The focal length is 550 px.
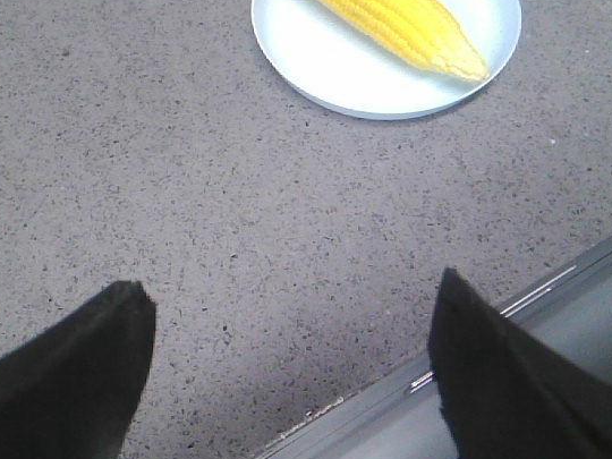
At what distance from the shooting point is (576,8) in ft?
1.31

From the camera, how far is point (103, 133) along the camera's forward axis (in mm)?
358

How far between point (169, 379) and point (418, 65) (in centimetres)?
23.8

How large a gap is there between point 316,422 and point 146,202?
16.1 centimetres

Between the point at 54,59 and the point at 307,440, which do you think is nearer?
the point at 307,440

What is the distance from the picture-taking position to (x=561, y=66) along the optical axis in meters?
0.38

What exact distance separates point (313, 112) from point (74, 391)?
0.30 meters

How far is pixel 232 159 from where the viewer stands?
0.35 m

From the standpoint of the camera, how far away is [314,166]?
34.6 cm

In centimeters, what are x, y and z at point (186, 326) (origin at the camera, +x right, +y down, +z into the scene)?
(-6.5, 5.3, 30.5)

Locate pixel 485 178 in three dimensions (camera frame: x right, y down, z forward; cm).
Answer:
(10.9, -3.1, 34.1)

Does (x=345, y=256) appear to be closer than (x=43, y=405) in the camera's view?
No

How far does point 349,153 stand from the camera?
1.145 ft

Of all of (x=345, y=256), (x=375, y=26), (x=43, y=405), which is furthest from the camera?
(x=375, y=26)

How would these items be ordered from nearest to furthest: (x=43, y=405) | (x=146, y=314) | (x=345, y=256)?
(x=43, y=405), (x=146, y=314), (x=345, y=256)

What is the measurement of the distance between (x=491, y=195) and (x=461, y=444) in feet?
0.83

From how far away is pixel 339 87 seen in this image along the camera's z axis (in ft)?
1.20

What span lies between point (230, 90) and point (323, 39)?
0.249 feet

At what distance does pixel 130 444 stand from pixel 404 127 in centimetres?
24.0

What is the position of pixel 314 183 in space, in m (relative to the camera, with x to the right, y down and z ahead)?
(0.005, -0.029, 0.341)

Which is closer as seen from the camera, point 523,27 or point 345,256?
point 345,256

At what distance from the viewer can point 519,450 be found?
0.281ft

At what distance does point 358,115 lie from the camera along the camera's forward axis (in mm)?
348
